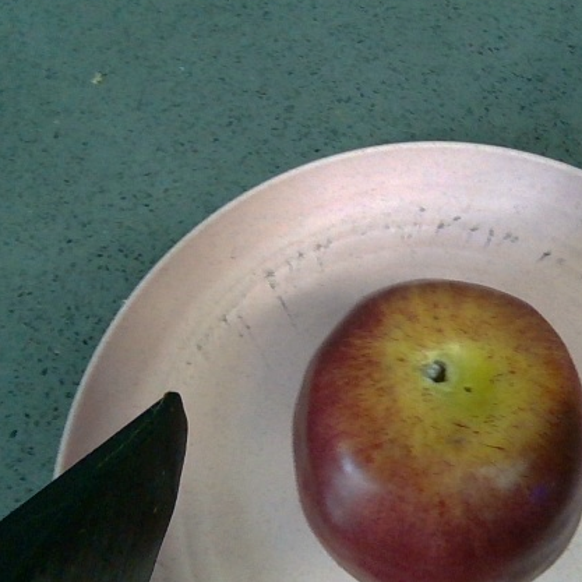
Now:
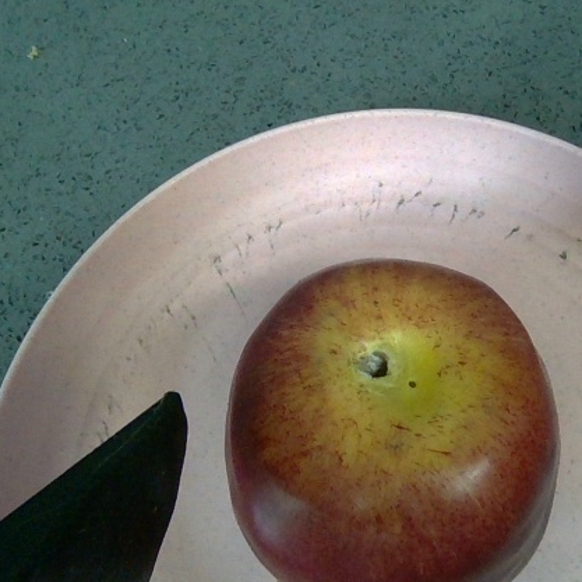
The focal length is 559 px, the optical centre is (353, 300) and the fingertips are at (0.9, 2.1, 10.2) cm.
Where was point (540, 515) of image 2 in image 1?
[577, 507]
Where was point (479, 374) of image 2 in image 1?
[527, 382]
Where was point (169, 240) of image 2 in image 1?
[228, 256]
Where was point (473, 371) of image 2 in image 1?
[522, 379]
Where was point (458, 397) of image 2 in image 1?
[509, 401]
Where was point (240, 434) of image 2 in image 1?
[317, 429]
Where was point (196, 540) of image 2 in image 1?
[251, 530]
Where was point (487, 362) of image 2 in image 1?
[534, 371]
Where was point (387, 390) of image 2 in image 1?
[447, 394]
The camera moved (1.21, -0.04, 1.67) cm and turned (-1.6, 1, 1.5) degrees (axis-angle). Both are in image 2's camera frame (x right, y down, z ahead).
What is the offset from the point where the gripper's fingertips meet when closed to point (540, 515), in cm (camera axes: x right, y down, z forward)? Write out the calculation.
Match in image 1: (577, 507)
Lens distortion: small
With the camera's turn undone = (577, 507) rotated by (1.6, -1, -1.5) degrees = (569, 482)
Shift in y = 482 - 515 = -33 px
Pixels from centre = 482 - 300 = 182 px
Depth = (focal length * move down - pixels from centre * move ahead) / shift = (559 * (-0.04) - 182 * 1.67) / (-33) = (-22.36 - 303.94) / (-33) = -326.3 / (-33) = 9.9 cm
Right of the camera = (x - centre x) * depth / focal length = (540 - 353) * 9.9 / 559 = 3.3 cm
Down from the camera = (y - centre y) * depth / focal length = (515 - 300) * 9.9 / 559 = 3.8 cm
From the fingertips = (right, down, depth) - fingertips = (3.3, 3.8, 9.9) - (0.9, 2.1, 10.2) = (2.4, 1.7, -0.3) cm
Between the fingers? maybe
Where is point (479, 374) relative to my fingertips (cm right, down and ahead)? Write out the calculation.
Match in image 1: (527, 382)
Lens distortion: small
With the camera's turn undone = (527, 382) rotated by (1.6, -1, -1.5) degrees = (518, 361)
Shift in x = 518 - 479 = 39 px
Pixels from centre = 518 - 353 = 165 px
Depth = (focal length * move right - pixels from centre * move ahead) / shift = (559 * 1.21 - 165 * 1.67) / 39 = (676.39 - 275.55) / 39 = 400.84 / 39 = 10.3 cm
Right of the camera = (x - centre x) * depth / focal length = (479 - 353) * 10.3 / 559 = 2.3 cm
Down from the camera = (y - centre y) * depth / focal length = (374 - 300) * 10.3 / 559 = 1.4 cm
From the fingertips = (right, down, depth) - fingertips = (2.3, 1.4, 10.3) - (0.9, 2.1, 10.2) = (1.4, -0.7, 0.1) cm
Between the fingers? yes
